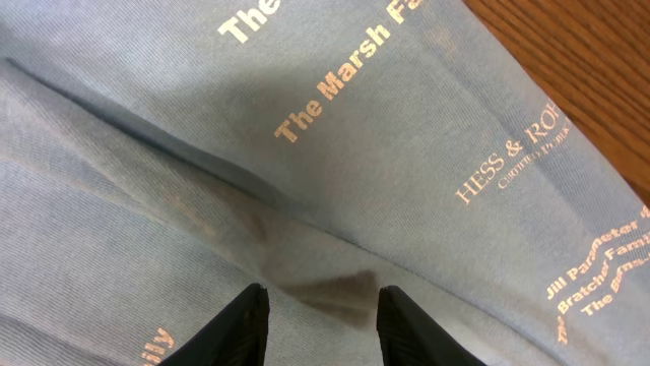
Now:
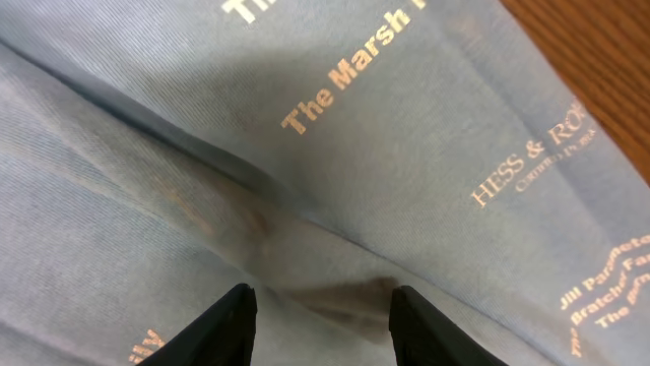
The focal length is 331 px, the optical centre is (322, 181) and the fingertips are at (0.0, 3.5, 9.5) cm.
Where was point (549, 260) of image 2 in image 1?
[534, 252]
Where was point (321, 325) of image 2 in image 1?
[317, 318]
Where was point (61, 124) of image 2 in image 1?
[77, 141]
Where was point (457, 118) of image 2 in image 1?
[439, 121]
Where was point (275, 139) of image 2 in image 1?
[269, 148]
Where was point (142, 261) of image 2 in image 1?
[151, 264]
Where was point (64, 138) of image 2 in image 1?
[79, 154]
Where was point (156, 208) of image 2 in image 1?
[163, 214]
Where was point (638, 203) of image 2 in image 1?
[614, 196]
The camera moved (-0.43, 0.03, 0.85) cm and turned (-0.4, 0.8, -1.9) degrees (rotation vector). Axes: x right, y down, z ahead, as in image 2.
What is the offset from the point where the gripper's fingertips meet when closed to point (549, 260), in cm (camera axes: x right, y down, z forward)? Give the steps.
Same point in image 1: (534, 252)
Lens distortion: small
Corrected for the turn = (534, 252) rotated by (0.4, -0.8, 1.9) degrees = (525, 256)
Parallax in x = 525 − 549 = -24 px
Pixels from centre = 525 − 322 = 203 px
Depth = (focal length × move right − pixels from centre × move ahead) / parallax = (331 × (-0.43) − 203 × 0.85) / (-24) = (-142.33 − 172.55) / (-24) = -314.88 / (-24) = 13.1 cm
Right of the camera = (x − centre x) × depth / focal length = (549 − 322) × 13.1 / 331 = 9.0 cm
Down from the camera = (y − centre y) × depth / focal length = (260 − 181) × 13.1 / 331 = 3.1 cm
From the fingertips = (right, down, depth) − fingertips = (9.0, 3.1, 13.1) − (0.0, 3.5, 9.5) = (9.0, -0.4, 3.6) cm
Between the fingers? no
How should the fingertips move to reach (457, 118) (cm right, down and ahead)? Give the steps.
Same point in image 1: (439, 121)
Lens distortion: small
Corrected for the turn = (439, 121) rotated by (0.4, -0.8, 1.9) degrees = (436, 123)
Parallax in x = 436 − 457 = -21 px
Pixels from centre = 436 − 322 = 114 px
Depth = (focal length × move right − pixels from centre × move ahead) / parallax = (331 × (-0.43) − 114 × 0.85) / (-21) = (-142.33 − 96.9) / (-21) = -239.23 / (-21) = 11.4 cm
Right of the camera = (x − centre x) × depth / focal length = (457 − 322) × 11.4 / 331 = 4.6 cm
Down from the camera = (y − centre y) × depth / focal length = (118 − 181) × 11.4 / 331 = -2.2 cm
From the fingertips = (right, down, depth) − fingertips = (4.6, -2.2, 11.4) − (0.0, 3.5, 9.5) = (4.6, -5.7, 1.9) cm
Between the fingers? no
